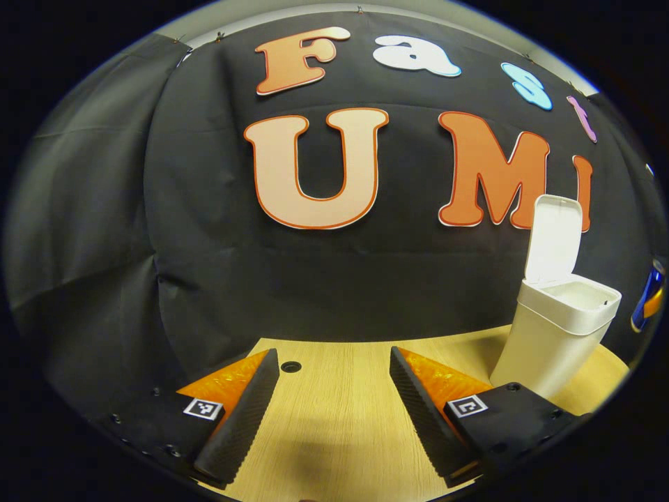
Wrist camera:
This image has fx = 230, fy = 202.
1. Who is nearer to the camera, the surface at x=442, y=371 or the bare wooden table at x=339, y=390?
The surface at x=442, y=371
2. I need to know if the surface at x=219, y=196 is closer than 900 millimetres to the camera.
Yes
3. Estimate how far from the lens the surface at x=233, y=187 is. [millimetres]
Roughly 504 millimetres
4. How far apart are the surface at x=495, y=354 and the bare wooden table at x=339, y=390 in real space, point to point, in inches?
Roughly 19.2 inches
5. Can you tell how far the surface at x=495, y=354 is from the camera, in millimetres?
Roughly 482 millimetres
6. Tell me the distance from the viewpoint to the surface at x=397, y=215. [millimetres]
Roughly 471 millimetres
